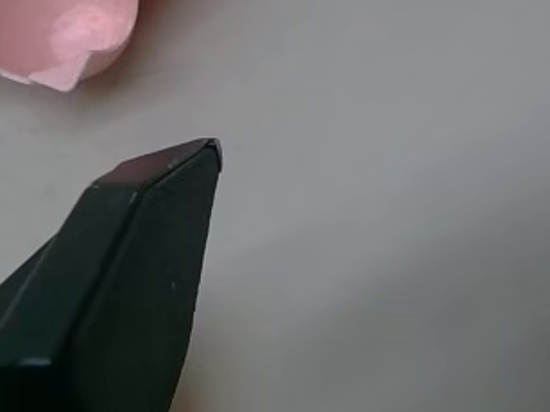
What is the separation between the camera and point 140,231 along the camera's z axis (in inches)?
2.95

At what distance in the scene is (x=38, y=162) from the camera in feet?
0.644

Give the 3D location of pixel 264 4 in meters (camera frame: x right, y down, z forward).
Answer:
(-0.003, -0.058, 0.203)

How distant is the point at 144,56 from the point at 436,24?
8.3 centimetres

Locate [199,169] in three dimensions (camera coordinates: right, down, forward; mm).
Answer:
(-10, -5, 98)

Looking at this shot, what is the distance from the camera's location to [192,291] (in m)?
0.095

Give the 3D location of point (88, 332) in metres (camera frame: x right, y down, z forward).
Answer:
(-0.016, 0.011, 0.066)

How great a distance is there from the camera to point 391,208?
172mm

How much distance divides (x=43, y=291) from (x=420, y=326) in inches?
4.24

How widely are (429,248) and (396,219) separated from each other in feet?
0.035

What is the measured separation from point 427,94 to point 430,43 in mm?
16

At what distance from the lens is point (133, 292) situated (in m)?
0.074

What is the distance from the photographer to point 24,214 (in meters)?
0.191

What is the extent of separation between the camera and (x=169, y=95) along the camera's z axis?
19.7 centimetres

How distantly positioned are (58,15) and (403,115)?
101mm

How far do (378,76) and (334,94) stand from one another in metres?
0.013

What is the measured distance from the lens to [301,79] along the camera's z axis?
19.1 cm

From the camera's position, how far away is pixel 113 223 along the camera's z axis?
0.074m
